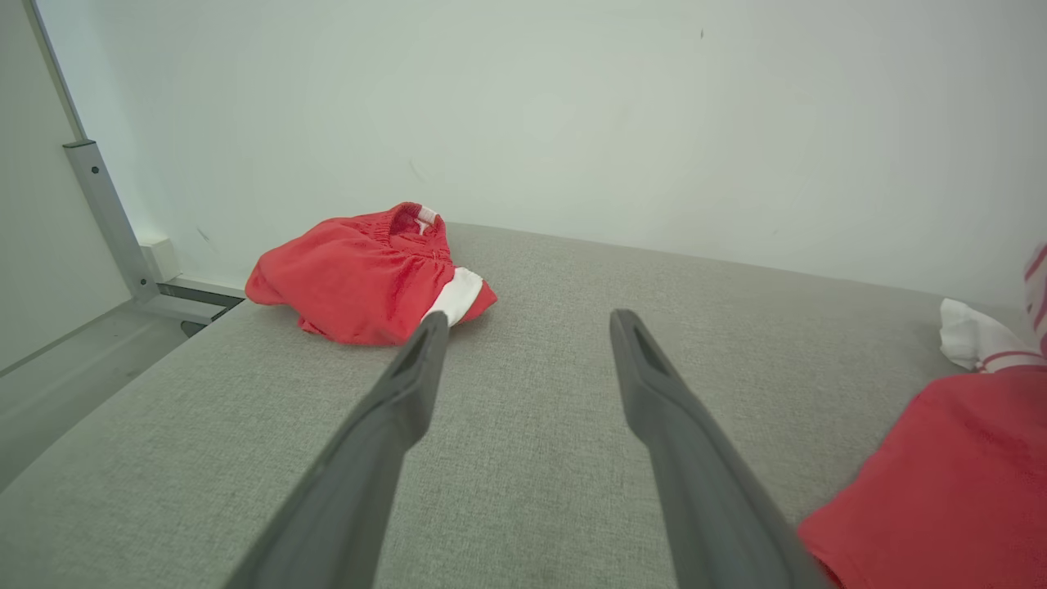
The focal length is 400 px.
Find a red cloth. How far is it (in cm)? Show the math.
Position in the image: (361, 272)
Endpoints: (262, 304), (452, 262)
Apparent size = √((452 − 262)² + (304 − 262)²) = 195 px
Real size ≈ 14.2 cm
Distance = focal length × real size / apparent size = 400 × 14.2 / 195 = 29.1 cm
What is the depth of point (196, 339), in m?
0.296
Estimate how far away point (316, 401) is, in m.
0.238
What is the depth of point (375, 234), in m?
0.358
